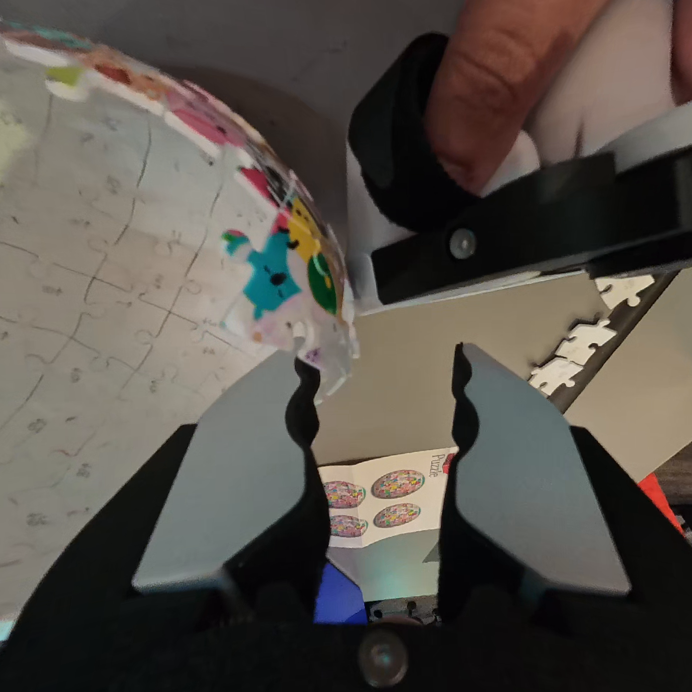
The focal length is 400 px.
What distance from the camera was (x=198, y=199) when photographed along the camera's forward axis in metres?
0.098

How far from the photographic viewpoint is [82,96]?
3.07 inches

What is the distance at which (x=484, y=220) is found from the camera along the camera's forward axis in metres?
0.076

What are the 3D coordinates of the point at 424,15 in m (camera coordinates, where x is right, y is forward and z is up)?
(0.026, 0.132, 0.101)

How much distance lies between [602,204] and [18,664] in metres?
0.105

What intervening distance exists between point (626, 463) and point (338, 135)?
37.2 centimetres

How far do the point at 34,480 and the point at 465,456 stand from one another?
0.414 feet

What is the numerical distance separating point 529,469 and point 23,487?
0.138 metres

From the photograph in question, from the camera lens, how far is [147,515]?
7.2cm

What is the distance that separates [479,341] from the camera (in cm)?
22.5

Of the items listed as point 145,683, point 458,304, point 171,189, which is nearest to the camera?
point 145,683

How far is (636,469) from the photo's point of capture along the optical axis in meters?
0.349

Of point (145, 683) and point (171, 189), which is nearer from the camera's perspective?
point (145, 683)

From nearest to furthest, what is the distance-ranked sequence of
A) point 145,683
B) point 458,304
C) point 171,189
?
point 145,683
point 171,189
point 458,304

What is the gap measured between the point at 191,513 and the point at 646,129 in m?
0.100

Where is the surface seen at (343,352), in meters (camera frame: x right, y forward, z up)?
(0.001, 0.113, -0.002)

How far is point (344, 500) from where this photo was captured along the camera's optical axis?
0.332 m

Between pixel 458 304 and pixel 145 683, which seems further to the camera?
pixel 458 304

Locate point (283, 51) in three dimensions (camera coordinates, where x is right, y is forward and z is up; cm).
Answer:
(-1.8, 13.7, 9.1)

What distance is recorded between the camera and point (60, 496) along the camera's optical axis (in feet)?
0.421

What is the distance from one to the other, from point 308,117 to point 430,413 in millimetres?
185

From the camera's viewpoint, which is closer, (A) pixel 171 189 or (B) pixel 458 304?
(A) pixel 171 189

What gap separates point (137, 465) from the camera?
15.2cm
